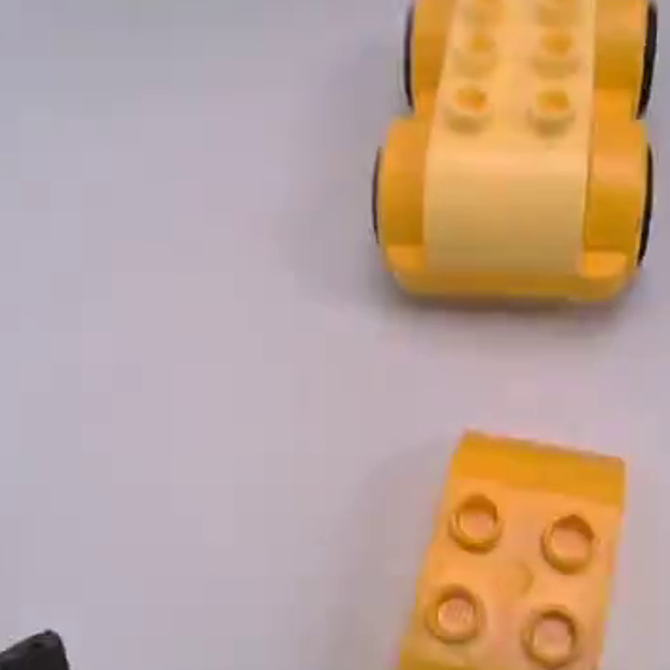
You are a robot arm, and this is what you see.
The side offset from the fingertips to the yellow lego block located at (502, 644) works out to 0.010 m right.
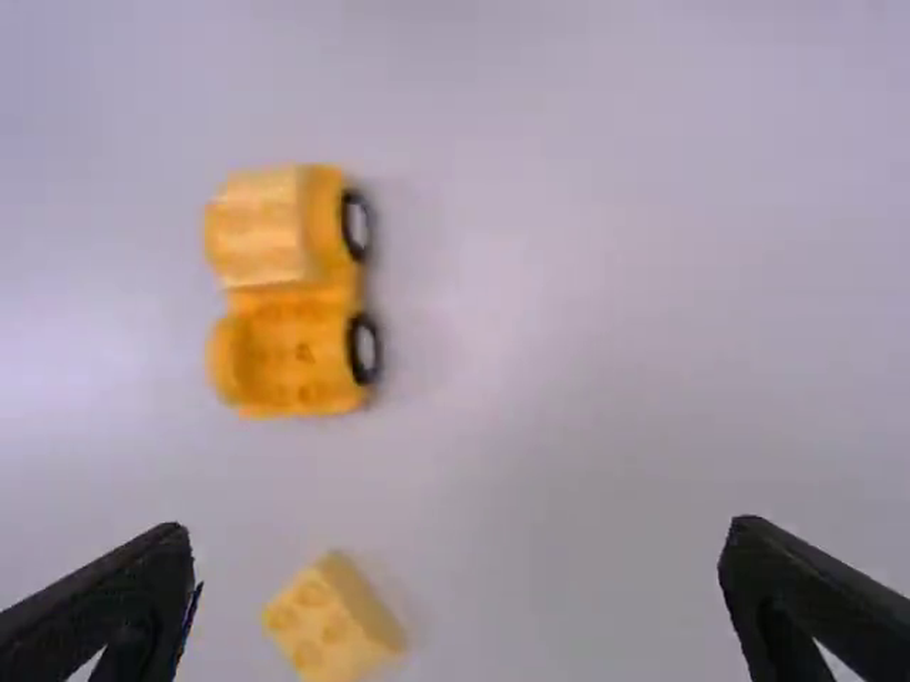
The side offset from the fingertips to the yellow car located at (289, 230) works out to 0.060 m left.
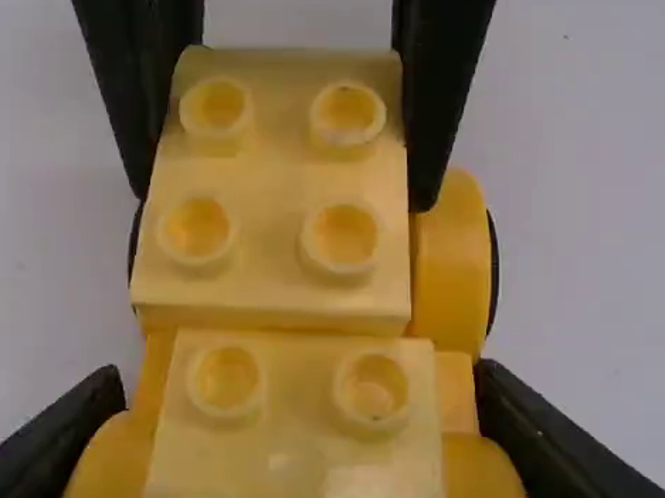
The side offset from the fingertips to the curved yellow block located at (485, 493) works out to 0.020 m right.
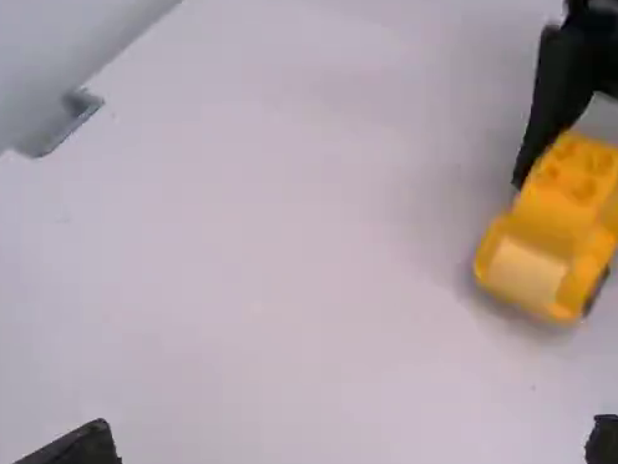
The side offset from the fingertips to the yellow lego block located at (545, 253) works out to 0.085 m right.
